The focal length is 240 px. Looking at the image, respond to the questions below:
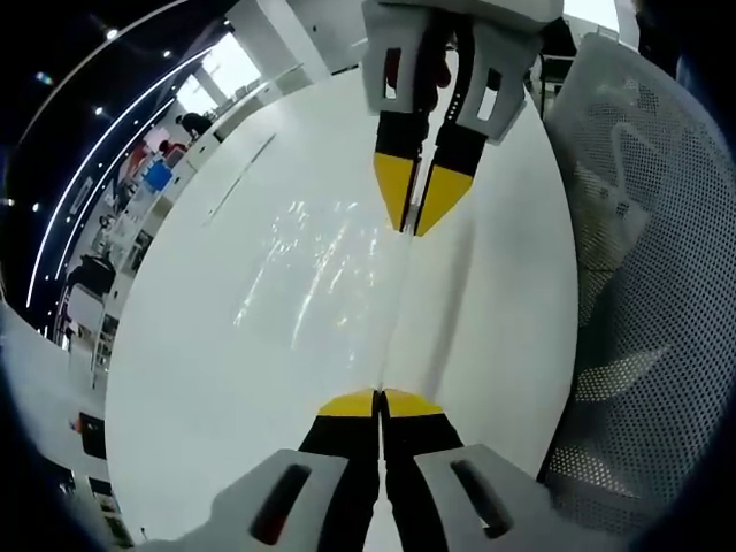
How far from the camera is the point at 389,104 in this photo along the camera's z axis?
0.330 feet

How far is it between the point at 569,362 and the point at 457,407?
87mm

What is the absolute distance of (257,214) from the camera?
1.128ft

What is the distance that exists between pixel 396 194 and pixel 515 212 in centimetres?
12.8

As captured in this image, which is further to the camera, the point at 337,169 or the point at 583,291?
the point at 337,169

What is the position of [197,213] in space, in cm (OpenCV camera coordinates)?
(-47.0, -17.1, 50.6)

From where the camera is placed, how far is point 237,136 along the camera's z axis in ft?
2.601

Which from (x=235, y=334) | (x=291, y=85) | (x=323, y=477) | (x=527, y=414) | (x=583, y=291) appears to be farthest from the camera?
(x=291, y=85)

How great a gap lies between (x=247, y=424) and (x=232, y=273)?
0.202m

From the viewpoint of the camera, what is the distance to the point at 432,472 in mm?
49

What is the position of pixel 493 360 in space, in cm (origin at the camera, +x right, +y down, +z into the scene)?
(8.1, 5.6, 14.5)

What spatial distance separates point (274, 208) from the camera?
1.080ft

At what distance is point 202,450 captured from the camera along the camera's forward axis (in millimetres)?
185

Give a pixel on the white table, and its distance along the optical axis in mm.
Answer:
(184, 380), 247 mm

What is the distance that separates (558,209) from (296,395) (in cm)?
28.7

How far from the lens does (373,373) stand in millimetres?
172

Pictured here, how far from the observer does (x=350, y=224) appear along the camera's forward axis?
0.250m

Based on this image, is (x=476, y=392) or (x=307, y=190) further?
(x=307, y=190)

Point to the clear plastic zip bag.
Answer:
(311, 270)
